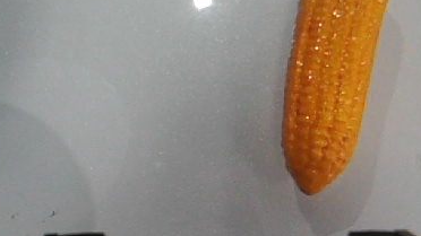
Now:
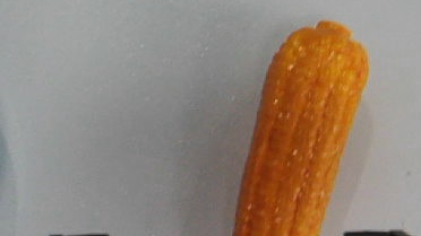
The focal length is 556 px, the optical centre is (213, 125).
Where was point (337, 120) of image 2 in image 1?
[369, 7]
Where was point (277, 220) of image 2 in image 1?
[323, 94]
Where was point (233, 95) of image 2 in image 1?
[272, 19]
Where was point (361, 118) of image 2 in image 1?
[391, 26]
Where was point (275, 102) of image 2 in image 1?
out of view
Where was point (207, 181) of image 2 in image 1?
[254, 93]
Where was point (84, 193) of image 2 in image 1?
[143, 113]
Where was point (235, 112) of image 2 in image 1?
[275, 33]
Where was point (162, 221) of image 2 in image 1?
[215, 131]
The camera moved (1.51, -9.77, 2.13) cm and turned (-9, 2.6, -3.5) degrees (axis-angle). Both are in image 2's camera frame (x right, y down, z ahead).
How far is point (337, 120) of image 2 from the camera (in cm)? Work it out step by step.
In image 1: (369, 7)
Lens distortion: small
Without the rotation = (369, 7) rotated by (9, -2.6, 3.5) degrees = (358, -77)
Shift in y = -77 - 120 = -197 px
Pixels from centre = -77 - 125 = -202 px
Depth = (focal length * move down - pixels from centre * move ahead) / shift = (556 * (-9.77) - (-202) * 2.13) / (-197) = (-5432.12 - (-430.26)) / (-197) = -5001.86 / (-197) = 25.4 cm
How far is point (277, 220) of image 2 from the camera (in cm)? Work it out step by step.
In image 1: (323, 94)
Lens distortion: small
Without the rotation = (323, 94) rotated by (9, -2.6, 3.5) degrees = (303, 12)
Shift in y = 12 - 220 = -208 px
Pixels from centre = 12 - 125 = -113 px
Depth = (focal length * move down - pixels from centre * move ahead) / shift = (556 * (-9.77) - (-113) * 2.13) / (-208) = (-5432.12 - (-240.69)) / (-208) = -5191.43 / (-208) = 25.0 cm
